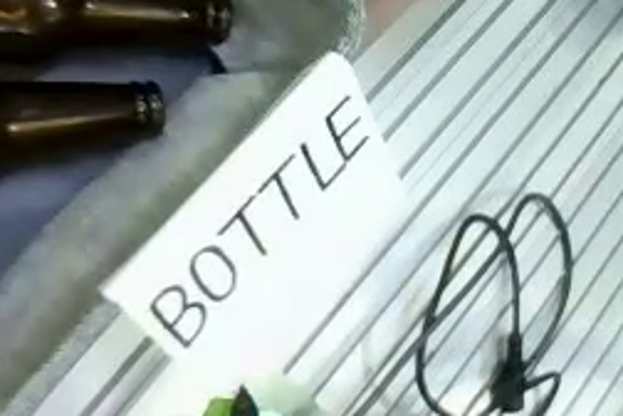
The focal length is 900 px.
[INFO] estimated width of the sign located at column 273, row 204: 12.8 centimetres.
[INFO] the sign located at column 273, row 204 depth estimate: 34.6 centimetres.
